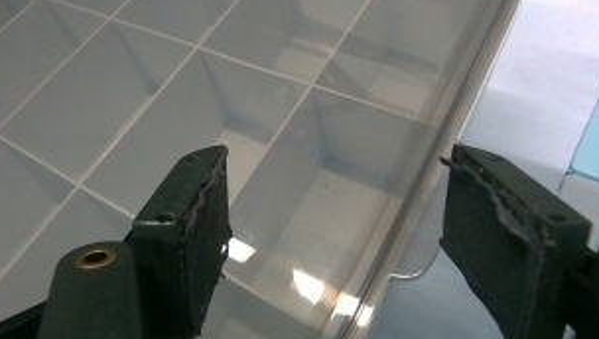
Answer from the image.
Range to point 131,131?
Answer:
17.9cm
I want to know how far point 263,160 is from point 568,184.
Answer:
9.6cm
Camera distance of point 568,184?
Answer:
10.6cm
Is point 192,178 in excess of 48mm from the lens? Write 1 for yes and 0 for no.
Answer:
1
